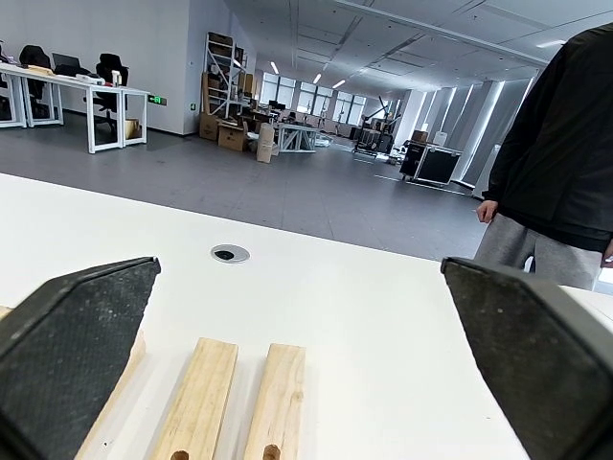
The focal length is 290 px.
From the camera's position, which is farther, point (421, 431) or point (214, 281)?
point (214, 281)

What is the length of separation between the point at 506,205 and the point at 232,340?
3.412ft

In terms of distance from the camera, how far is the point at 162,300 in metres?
0.319

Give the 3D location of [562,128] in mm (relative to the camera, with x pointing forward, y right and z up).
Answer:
(842, 755, 350)

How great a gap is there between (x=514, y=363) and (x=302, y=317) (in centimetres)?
29.1

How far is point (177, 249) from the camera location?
420 millimetres

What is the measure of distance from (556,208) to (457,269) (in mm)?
1058

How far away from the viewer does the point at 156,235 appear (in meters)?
0.444

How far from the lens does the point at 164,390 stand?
22.8 cm

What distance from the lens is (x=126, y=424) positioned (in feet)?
0.657

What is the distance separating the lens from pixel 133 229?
1.457 feet

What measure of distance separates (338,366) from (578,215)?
3.169ft

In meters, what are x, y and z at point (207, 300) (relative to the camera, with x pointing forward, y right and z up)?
(0.336, -0.110, -0.059)

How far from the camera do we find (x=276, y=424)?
202mm

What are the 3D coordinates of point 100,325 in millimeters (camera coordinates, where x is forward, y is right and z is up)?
(70, -48, -18)

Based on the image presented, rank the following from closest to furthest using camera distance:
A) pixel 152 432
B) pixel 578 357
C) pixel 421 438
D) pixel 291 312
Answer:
1. pixel 578 357
2. pixel 152 432
3. pixel 421 438
4. pixel 291 312

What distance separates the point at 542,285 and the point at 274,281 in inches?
13.89

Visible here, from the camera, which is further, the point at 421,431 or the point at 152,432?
the point at 421,431

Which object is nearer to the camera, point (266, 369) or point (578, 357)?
point (578, 357)

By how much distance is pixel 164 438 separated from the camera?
0.179 m

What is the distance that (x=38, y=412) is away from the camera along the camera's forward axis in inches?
2.00

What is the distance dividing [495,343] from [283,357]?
0.680 feet

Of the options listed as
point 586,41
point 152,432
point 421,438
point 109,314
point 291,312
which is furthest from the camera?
point 586,41
